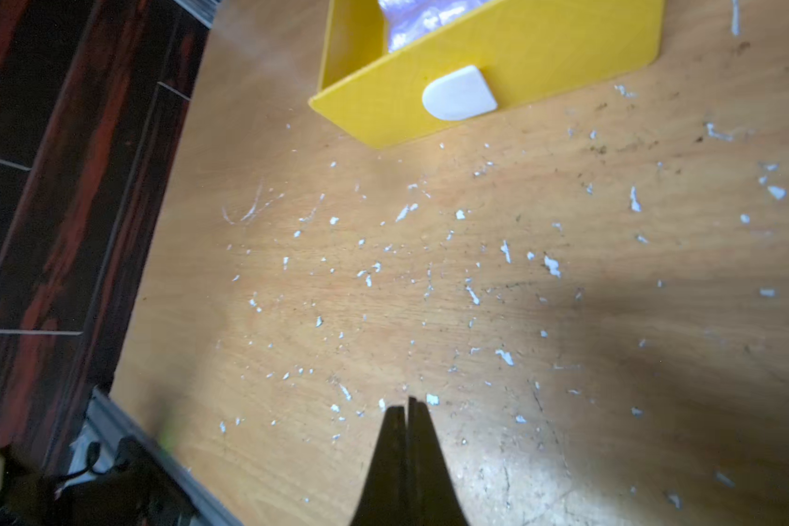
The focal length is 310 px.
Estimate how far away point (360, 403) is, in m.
0.21
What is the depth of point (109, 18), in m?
0.54
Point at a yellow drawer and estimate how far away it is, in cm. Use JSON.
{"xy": [573, 29], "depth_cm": 14.3}
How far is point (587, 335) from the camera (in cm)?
14.6
